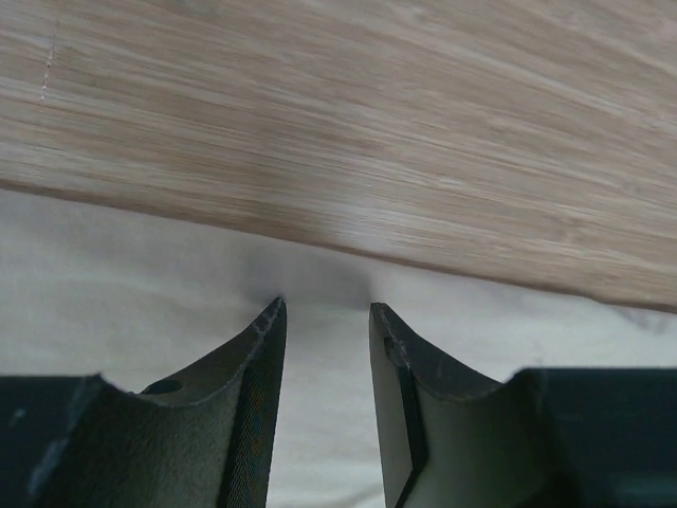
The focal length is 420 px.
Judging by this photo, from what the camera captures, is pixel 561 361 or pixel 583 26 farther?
pixel 561 361

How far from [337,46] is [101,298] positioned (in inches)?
4.40

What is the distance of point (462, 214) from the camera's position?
0.164 meters

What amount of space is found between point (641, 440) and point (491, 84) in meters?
0.146

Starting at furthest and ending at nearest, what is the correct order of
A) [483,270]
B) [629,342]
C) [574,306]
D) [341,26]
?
[629,342]
[574,306]
[483,270]
[341,26]

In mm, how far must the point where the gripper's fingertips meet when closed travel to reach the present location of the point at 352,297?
15

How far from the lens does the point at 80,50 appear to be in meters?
0.112

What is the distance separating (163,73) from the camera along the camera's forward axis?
120mm

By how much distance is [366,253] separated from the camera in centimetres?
15.7

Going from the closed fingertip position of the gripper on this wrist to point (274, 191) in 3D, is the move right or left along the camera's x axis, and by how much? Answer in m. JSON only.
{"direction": "left", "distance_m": 0.019}

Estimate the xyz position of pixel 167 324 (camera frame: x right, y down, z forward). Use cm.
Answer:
(-6.0, 2.4, 14.4)

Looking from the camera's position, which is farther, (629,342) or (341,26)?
(629,342)

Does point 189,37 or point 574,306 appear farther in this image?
point 574,306

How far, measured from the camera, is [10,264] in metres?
0.124

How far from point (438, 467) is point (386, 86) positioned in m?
0.119

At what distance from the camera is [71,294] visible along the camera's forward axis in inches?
5.17

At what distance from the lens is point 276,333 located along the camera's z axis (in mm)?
119

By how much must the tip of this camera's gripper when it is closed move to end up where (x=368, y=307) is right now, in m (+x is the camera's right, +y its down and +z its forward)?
(0.015, 0.002, 0.016)

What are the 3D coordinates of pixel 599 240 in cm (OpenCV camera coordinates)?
(12.0, -0.7, 19.0)

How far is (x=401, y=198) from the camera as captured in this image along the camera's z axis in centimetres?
15.4

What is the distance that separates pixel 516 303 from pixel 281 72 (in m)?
0.139

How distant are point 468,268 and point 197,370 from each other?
0.123 metres

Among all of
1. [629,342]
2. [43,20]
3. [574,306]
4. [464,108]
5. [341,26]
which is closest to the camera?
[43,20]

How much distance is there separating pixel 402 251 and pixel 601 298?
11.5cm

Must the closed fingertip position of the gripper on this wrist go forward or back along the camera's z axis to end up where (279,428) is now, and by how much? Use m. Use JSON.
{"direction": "forward", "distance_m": 0.022}

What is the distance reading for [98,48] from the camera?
114 mm

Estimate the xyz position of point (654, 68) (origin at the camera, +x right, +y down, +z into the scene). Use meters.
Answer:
(0.129, -0.077, 0.169)
